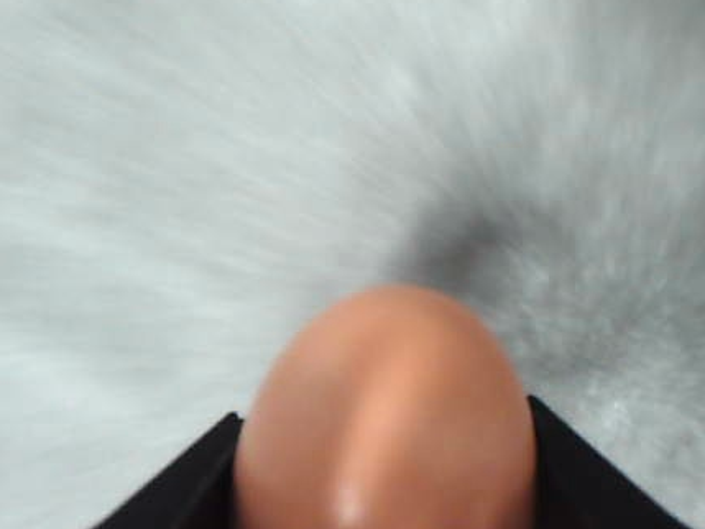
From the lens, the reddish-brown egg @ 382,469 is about 8 cm away.
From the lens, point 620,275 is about 15 cm away.
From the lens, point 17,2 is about 16 cm away.
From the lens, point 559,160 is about 15 cm away.
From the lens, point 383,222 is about 15 cm away.
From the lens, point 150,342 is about 17 cm away.
